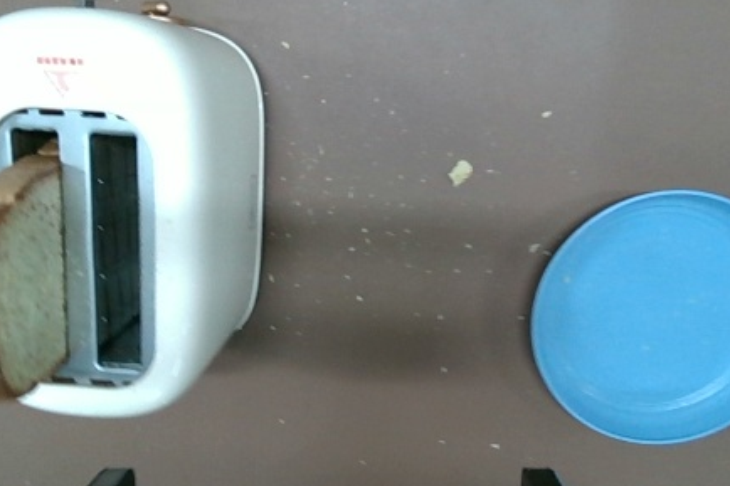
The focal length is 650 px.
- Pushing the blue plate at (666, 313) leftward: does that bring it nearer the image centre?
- yes
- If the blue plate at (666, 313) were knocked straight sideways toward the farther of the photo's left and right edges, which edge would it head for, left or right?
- left
